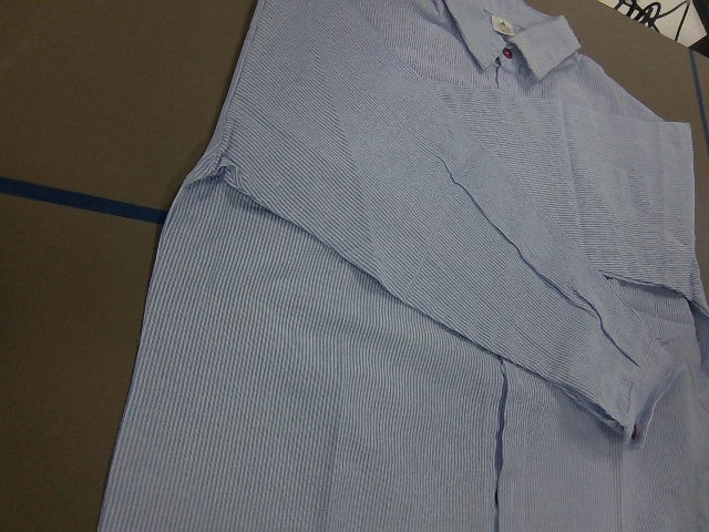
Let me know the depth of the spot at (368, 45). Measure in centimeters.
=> 45.2 centimeters
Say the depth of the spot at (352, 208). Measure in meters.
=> 0.395 meters
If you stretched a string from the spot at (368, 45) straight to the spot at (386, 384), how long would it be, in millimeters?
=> 291 millimeters
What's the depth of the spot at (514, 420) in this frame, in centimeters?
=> 40.1 centimeters
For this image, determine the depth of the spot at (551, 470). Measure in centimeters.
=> 40.3 centimeters
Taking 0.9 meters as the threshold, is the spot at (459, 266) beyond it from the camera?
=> nope
